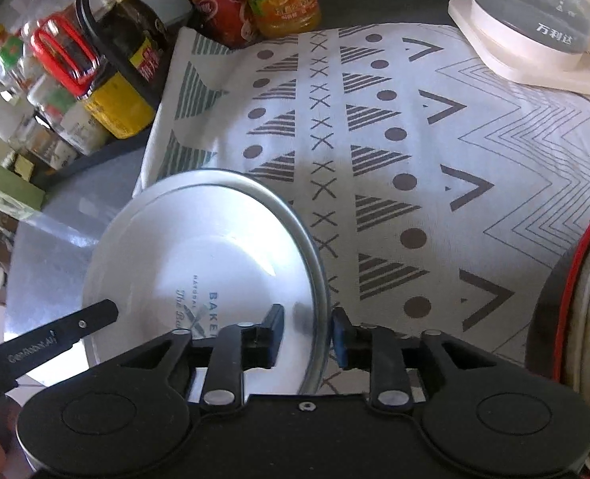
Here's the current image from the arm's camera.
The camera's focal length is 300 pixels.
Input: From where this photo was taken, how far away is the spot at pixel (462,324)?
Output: The camera is separated from the spot at pixel (462,324) by 6.4 in.
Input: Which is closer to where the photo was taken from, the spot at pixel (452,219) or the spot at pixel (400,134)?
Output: When the spot at pixel (452,219) and the spot at pixel (400,134) are compared by distance to the camera, the closer is the spot at pixel (452,219).
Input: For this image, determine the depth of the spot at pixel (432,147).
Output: From the lens, the spot at pixel (432,147) is about 8.0 in away.
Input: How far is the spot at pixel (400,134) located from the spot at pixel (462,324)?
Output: From the spot at pixel (400,134) to the spot at pixel (462,324) it is 5.9 in.
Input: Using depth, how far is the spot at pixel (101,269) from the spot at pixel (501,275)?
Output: distance from the spot at pixel (101,269) to the spot at pixel (501,275) is roughly 11.1 in
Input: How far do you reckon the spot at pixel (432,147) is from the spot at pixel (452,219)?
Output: The actual distance between the spot at pixel (432,147) and the spot at pixel (452,219) is close to 2.4 in.
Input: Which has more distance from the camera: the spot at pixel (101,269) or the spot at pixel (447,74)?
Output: Of the spot at pixel (447,74) and the spot at pixel (101,269), the more distant from the viewpoint is the spot at pixel (447,74).
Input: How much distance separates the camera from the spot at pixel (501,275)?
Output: From the look of it, the spot at pixel (501,275) is 6.5 in from the camera.
